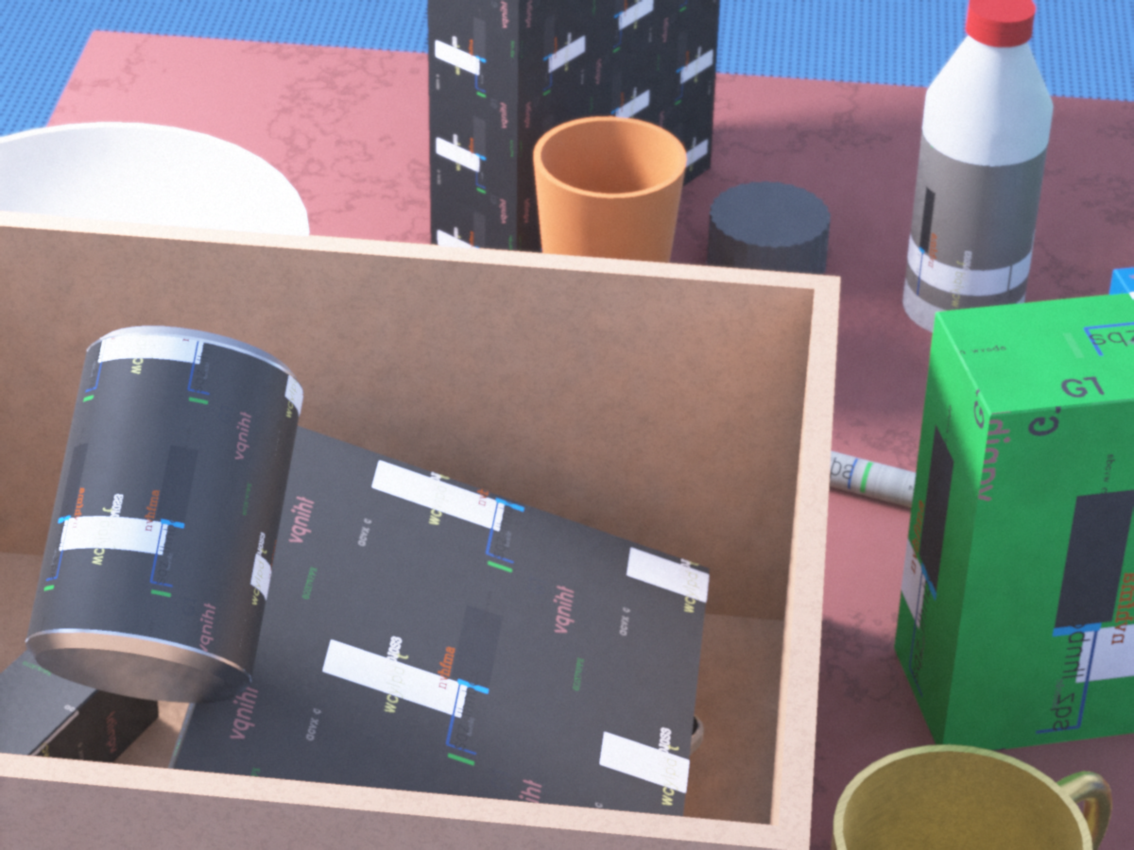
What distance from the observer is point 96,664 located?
876mm

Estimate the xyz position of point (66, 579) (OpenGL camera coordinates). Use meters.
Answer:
(-0.160, -0.049, -0.865)

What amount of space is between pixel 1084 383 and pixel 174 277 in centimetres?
34.9

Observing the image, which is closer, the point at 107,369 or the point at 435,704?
the point at 107,369

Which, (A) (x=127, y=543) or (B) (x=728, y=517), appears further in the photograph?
(B) (x=728, y=517)

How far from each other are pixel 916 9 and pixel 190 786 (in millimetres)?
2116

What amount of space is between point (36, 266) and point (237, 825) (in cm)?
32.3

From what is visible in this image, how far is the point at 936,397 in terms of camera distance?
102.2 centimetres

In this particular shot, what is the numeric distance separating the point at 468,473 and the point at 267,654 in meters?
0.18

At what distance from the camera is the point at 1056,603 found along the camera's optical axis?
3.365ft

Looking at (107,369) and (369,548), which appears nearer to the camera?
(107,369)

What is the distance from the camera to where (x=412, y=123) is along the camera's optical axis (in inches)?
56.63

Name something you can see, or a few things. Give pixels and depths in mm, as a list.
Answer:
- bottle (979, 169): 1234 mm
- cap (768, 229): 1309 mm

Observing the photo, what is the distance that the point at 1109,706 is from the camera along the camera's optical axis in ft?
3.50

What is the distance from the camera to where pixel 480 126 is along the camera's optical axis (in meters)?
1.26

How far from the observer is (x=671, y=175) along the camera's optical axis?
122.7 cm

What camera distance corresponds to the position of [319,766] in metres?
0.91

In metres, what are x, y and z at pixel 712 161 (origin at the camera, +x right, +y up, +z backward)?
(0.076, 0.138, -1.414)
